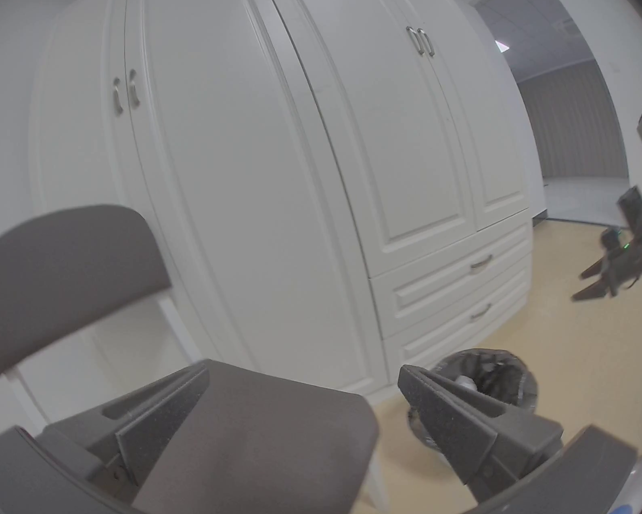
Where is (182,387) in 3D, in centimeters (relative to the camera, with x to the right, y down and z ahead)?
(-5.3, 5.0, 6.2)

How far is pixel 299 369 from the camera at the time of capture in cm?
48.8

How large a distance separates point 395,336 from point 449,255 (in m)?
0.272

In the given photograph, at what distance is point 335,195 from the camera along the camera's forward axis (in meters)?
0.438

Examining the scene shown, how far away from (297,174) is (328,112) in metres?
0.158

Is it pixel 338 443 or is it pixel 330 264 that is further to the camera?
pixel 330 264

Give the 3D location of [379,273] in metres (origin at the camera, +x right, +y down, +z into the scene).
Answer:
(0.142, 0.038, 0.495)

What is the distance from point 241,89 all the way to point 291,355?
61.5cm

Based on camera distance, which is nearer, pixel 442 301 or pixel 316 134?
pixel 316 134

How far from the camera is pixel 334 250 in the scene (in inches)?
18.04

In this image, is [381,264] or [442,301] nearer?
[381,264]

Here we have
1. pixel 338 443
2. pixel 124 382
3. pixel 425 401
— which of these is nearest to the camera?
pixel 425 401

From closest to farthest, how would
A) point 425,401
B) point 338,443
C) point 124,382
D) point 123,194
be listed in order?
1. point 425,401
2. point 338,443
3. point 123,194
4. point 124,382

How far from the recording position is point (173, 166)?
345 millimetres

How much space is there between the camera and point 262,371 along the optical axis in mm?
465

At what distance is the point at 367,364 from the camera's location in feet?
1.757

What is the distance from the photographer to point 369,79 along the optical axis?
41.1 cm

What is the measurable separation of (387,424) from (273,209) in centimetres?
67.6

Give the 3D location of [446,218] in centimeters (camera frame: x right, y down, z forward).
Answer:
(34.1, -10.6, 52.4)

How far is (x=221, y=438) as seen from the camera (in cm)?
17.4

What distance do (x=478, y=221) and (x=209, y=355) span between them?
83.5cm

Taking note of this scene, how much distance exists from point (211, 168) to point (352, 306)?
1.426 ft

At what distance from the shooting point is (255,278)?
0.425 metres
